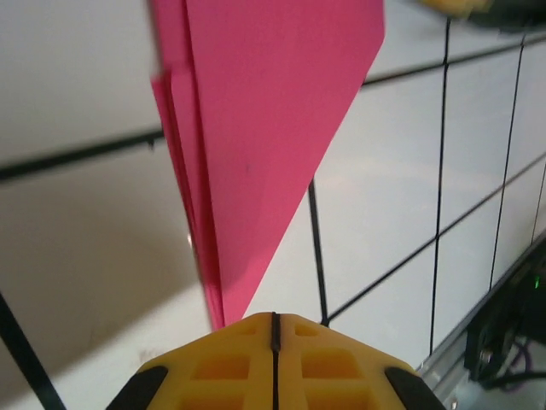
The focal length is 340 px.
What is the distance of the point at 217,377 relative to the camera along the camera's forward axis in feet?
0.241

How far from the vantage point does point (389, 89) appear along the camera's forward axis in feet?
0.482

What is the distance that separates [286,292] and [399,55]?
11.2 centimetres

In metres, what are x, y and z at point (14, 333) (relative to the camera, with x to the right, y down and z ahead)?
(-0.062, 0.031, 0.081)

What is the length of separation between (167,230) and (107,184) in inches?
0.85

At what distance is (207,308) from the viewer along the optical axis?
0.114m

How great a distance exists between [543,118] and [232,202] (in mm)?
311

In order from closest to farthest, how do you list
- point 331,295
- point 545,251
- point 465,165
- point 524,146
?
point 331,295 → point 465,165 → point 524,146 → point 545,251

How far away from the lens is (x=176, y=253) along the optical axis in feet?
0.335

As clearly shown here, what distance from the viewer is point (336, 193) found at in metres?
0.141

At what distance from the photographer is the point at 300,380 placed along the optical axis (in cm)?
6.0

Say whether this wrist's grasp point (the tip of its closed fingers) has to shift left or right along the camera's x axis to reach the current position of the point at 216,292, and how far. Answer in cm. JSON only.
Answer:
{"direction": "left", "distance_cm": 2.0}

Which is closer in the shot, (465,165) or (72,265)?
(72,265)

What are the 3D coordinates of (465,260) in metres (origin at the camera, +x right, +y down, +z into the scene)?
(0.143, 0.040, 0.248)

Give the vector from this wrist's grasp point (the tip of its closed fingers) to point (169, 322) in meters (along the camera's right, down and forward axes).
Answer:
(-0.034, 0.002, 0.012)

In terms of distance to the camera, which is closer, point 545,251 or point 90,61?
point 90,61

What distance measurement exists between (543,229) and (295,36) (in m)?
0.404

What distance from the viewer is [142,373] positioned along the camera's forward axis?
0.062 metres

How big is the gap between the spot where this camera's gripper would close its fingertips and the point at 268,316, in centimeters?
0.9

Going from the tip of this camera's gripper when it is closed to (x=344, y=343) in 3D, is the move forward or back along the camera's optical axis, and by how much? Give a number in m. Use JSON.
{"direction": "back", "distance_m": 0.021}

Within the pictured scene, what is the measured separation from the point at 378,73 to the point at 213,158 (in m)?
0.084

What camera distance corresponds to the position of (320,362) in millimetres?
72

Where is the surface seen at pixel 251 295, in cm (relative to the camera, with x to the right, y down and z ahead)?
(-0.7, 3.3, 12.3)

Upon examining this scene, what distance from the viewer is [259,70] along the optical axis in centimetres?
10.5

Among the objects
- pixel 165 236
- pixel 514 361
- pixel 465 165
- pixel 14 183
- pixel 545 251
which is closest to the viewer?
pixel 14 183

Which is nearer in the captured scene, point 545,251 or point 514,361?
point 514,361
